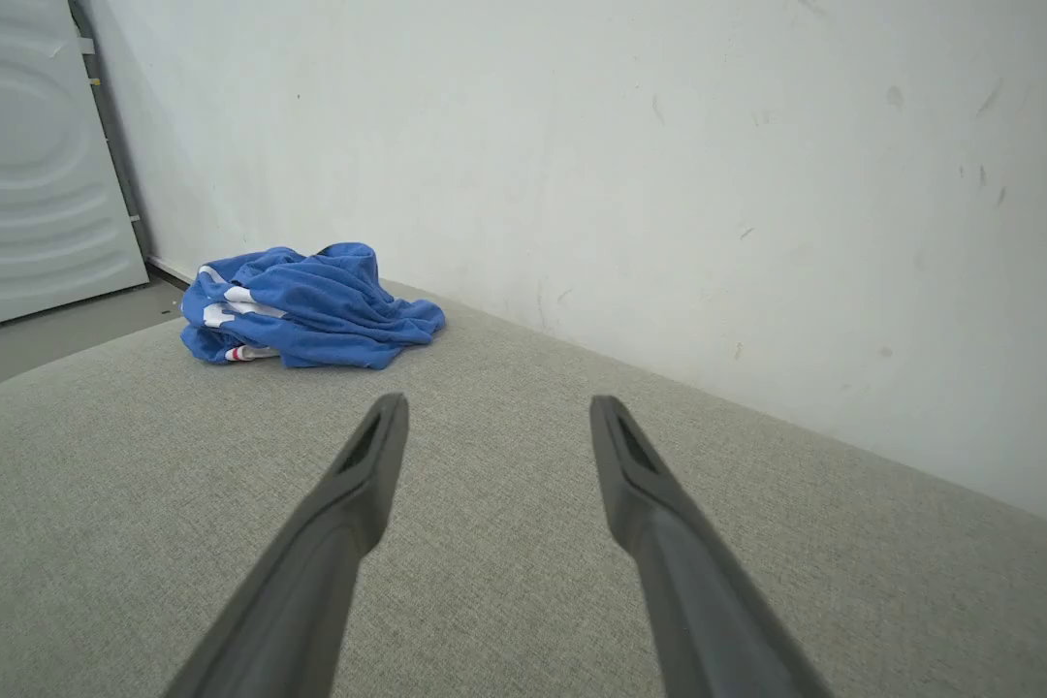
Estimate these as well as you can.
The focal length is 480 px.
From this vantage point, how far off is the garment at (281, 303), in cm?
The depth is 39 centimeters.
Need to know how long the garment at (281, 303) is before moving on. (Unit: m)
close to 0.23 meters
